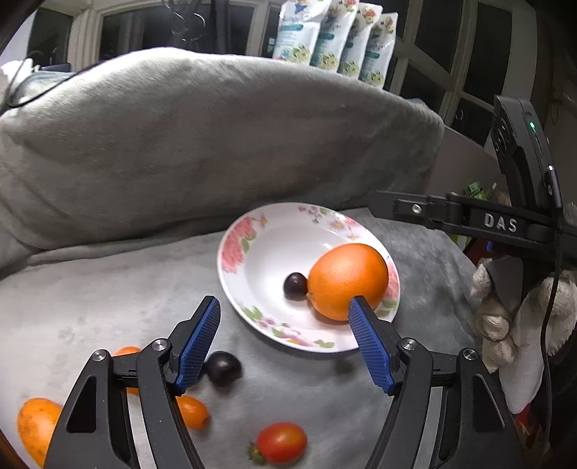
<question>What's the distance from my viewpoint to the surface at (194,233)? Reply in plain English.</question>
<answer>Close to 0.247m.</answer>
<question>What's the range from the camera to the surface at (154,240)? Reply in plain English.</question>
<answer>0.225m or so.</answer>
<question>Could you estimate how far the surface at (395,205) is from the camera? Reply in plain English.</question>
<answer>Close to 0.135m.</answer>
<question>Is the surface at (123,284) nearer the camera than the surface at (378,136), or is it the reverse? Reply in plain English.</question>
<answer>It looks like the surface at (123,284) is nearer.</answer>
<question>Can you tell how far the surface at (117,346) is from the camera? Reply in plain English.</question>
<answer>About 0.131m.</answer>
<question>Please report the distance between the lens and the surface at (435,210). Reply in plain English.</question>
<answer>Close to 0.107m.</answer>
